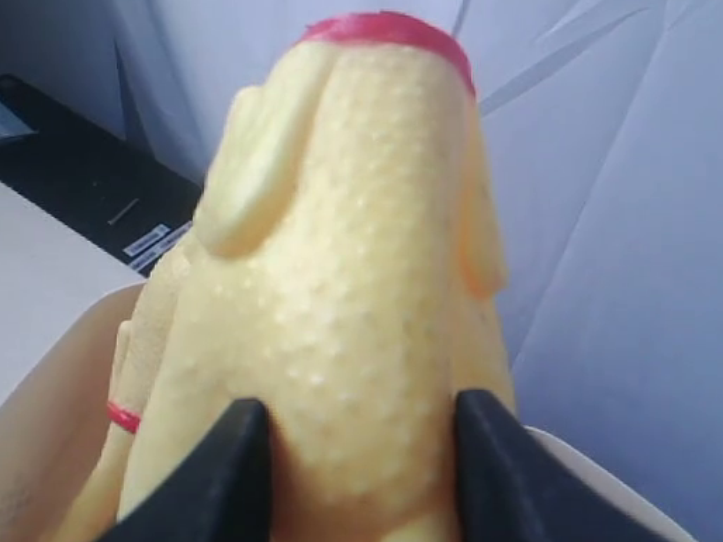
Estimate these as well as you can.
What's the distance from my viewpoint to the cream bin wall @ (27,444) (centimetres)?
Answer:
41.1 centimeters
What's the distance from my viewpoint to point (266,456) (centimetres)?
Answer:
11.0 centimeters
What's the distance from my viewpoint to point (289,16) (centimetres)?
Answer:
60.9 centimeters
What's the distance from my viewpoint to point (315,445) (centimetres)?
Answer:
10.6 centimeters
